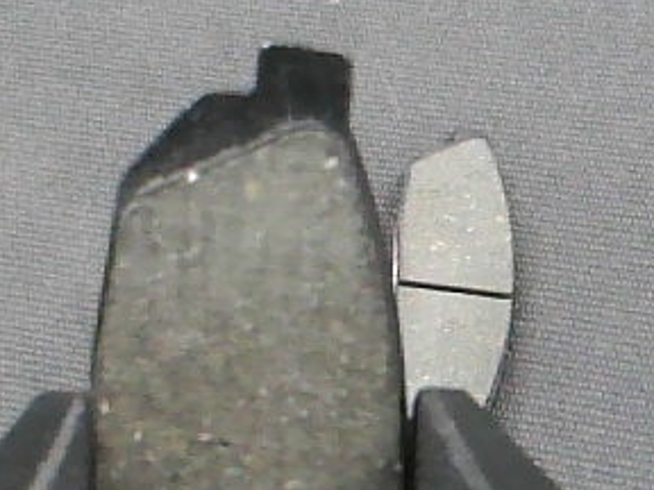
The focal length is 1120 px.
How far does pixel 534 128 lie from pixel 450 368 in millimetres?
86

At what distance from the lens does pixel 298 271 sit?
11.4 centimetres

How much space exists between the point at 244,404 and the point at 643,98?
0.271 metres

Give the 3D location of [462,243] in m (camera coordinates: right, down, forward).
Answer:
(0.039, 0.000, 0.328)

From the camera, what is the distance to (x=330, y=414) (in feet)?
0.372

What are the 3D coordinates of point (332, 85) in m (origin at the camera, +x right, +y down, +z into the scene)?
(0.001, -0.017, 0.120)

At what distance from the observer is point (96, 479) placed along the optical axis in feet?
0.364

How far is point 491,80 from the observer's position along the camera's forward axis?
0.362 metres

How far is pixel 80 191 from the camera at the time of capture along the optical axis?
14.14 inches

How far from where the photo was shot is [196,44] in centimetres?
37.7

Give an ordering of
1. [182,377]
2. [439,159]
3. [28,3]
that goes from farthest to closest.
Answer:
[28,3] > [439,159] > [182,377]

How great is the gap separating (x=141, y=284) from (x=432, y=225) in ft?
0.738

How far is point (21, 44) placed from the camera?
1.254 ft

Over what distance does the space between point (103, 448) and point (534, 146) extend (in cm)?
26.1

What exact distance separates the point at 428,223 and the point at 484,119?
0.046 m

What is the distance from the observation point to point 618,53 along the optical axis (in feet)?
1.187

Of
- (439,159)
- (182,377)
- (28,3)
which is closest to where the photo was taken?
(182,377)

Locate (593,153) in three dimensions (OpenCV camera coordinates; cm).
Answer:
(8.1, -2.8, 35.0)

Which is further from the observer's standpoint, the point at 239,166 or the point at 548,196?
the point at 548,196

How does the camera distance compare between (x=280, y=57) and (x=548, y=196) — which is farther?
(x=548, y=196)

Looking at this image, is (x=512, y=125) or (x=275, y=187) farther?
(x=512, y=125)

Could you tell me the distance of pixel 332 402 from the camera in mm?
114

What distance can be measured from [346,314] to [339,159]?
0.016 m
